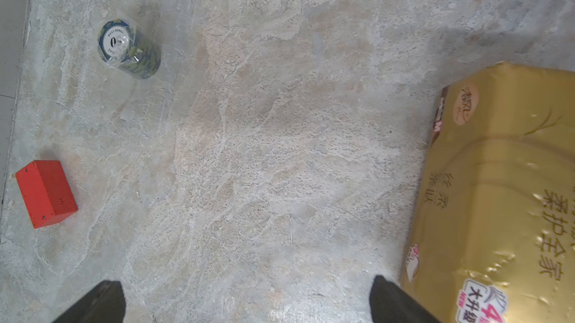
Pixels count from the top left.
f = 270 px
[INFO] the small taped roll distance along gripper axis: 17.8 centimetres.
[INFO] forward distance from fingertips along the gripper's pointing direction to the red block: 14.8 centimetres.
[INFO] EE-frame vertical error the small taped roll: 4.5 centimetres up.
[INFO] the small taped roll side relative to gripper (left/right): Left.
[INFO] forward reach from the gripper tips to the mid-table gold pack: 4.8 centimetres.
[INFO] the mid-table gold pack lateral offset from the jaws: 14.8 centimetres to the right.
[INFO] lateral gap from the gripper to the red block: 19.6 centimetres to the left.
